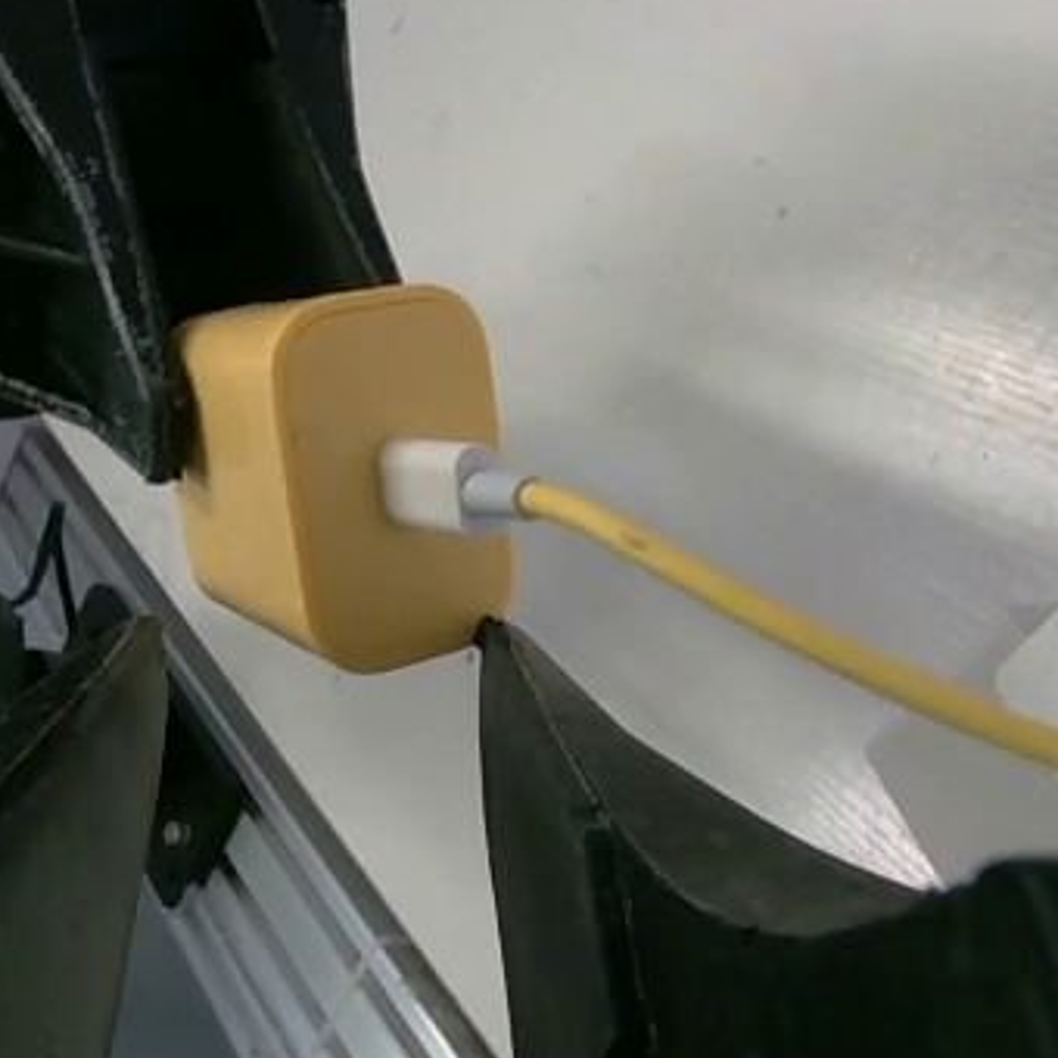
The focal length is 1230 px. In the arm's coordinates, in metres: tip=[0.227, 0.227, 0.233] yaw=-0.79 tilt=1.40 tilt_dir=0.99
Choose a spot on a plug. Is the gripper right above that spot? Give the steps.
Plug: pixel (331, 477)
Where the gripper would land: (317, 646)
Offset right in the picture ≈ 0.020 m
Offset up in the picture ≈ 0.011 m
Picture right, in the arm's axes = (cos(yaw), sin(yaw)) = (cos(-0.79), sin(-0.79)) = (0.704, -0.710)
Picture up, in the arm's axes = (-sin(yaw), cos(yaw)) = (0.710, 0.704)
Move = offset right × picture right + offset up × picture up = 0.020 × (0.704, -0.710) + 0.011 × (0.710, 0.704) = (0.022, -0.006) m
New position = tip + move = (0.227, 0.227) + (0.022, -0.006) = (0.249, 0.221) m
Distance to move = √(0.022² + (-0.006)²) = 0.023 m
Lined up (within 0.02 m)? 0.023 ≥ 0.02, so no
